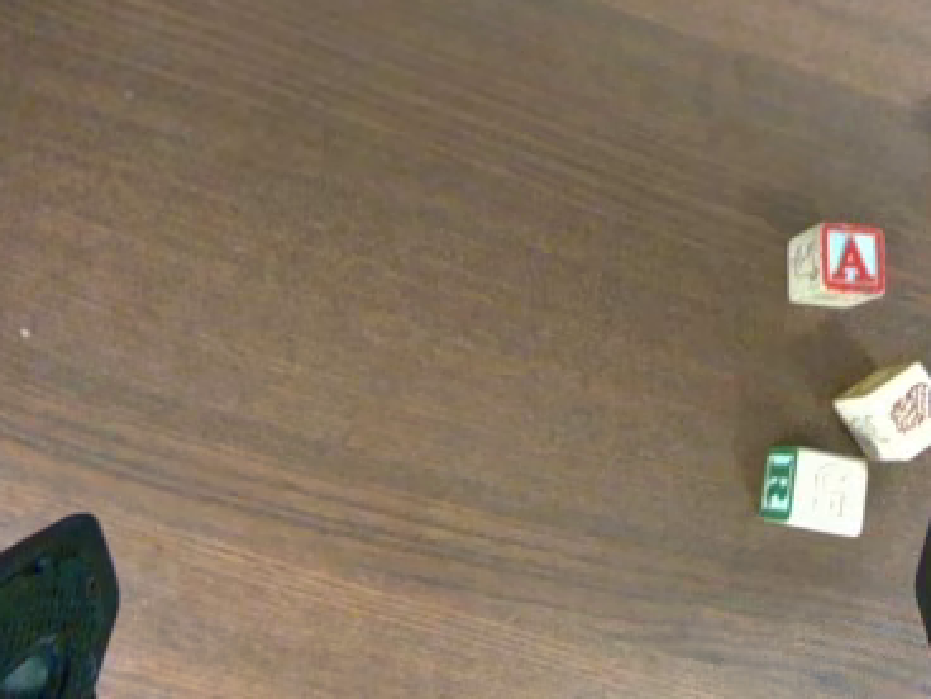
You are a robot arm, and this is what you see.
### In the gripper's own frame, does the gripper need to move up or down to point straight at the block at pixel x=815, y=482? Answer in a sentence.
Move down.

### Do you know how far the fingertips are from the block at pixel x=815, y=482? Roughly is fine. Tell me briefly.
Around 27 cm to the block at pixel x=815, y=482.

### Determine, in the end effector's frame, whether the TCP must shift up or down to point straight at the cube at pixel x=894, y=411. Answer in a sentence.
Shift down.

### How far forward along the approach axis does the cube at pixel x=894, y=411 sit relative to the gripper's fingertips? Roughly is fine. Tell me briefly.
Around 21 cm forward.

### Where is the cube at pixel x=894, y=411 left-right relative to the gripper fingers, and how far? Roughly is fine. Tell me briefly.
Maybe 16 cm right.

